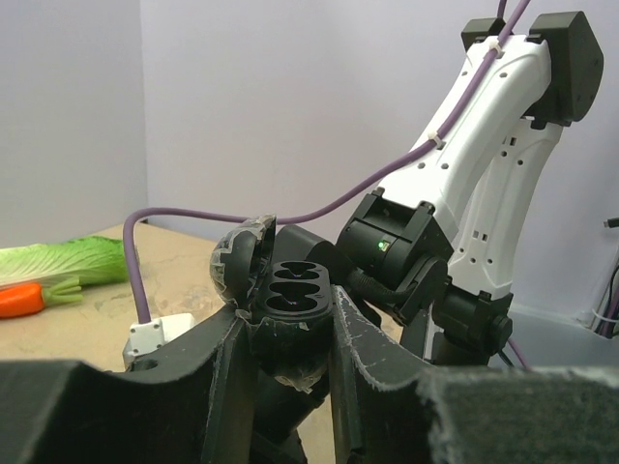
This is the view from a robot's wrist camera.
**Question:** Need the closer of the surface at x=270, y=309 and the surface at x=64, y=375 to the camera. Reply in plain English.
**Answer:** The surface at x=64, y=375 is closer.

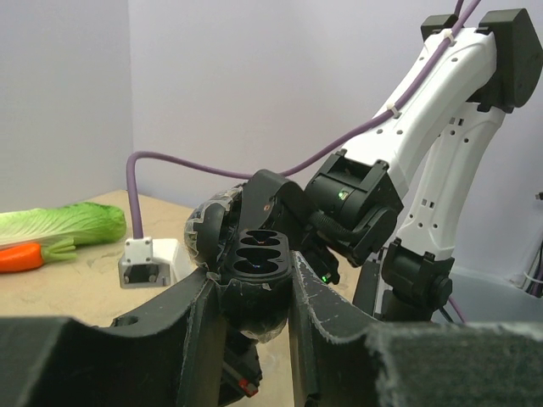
**Question:** Need the closer of the surface at x=64, y=335 and the surface at x=153, y=274 to the camera. Reply in plain English.
**Answer:** The surface at x=64, y=335 is closer.

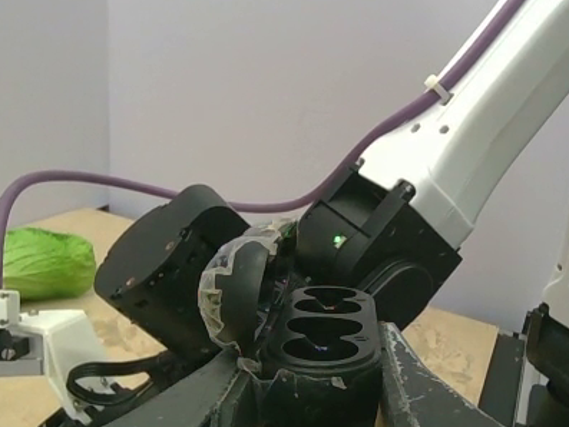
**Question:** Need the closer of the surface at x=508, y=25 and the surface at x=284, y=423 to the camera. Reply in plain English.
**Answer:** The surface at x=284, y=423 is closer.

